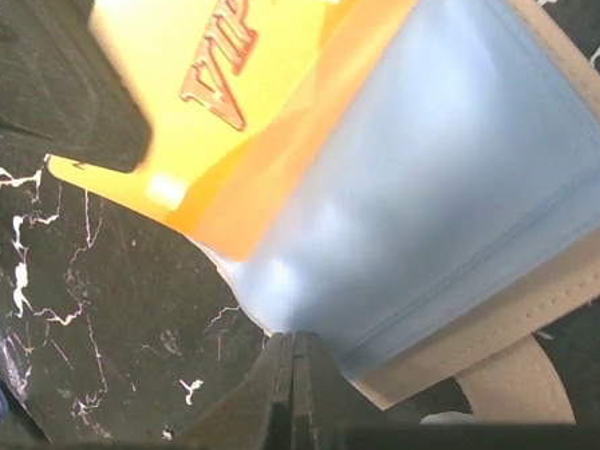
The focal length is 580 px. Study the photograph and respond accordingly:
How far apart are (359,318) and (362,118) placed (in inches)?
1.80

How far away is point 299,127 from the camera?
124 mm

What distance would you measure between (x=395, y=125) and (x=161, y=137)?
0.178ft

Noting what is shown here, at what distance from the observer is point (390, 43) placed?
10.8 cm

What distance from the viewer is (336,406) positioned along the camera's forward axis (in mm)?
90

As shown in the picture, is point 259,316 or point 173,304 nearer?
point 259,316

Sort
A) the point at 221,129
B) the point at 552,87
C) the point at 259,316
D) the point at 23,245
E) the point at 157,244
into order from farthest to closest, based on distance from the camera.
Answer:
the point at 23,245 → the point at 157,244 → the point at 259,316 → the point at 221,129 → the point at 552,87

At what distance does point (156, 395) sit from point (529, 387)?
142 millimetres

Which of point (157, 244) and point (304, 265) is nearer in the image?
point (304, 265)

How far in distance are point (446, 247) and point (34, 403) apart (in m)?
0.25

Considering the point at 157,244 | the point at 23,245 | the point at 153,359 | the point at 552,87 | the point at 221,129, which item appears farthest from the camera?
the point at 23,245

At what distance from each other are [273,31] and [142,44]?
29 millimetres

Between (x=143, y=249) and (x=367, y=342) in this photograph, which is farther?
(x=143, y=249)

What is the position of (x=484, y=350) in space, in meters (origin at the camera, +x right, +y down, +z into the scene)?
(0.039, 0.027, 0.121)

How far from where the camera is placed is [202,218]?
0.481ft

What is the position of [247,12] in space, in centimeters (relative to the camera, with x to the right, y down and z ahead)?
(-1.0, -4.0, 11.4)

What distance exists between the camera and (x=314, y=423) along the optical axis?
0.08 metres

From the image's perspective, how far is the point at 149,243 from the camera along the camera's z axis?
18.6 centimetres

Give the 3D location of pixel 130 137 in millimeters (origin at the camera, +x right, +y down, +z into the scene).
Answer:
(-38, -20, 132)

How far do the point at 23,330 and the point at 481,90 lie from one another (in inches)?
9.44

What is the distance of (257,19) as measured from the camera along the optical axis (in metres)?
0.11

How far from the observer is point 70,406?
0.26m

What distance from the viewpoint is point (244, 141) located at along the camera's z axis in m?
0.13
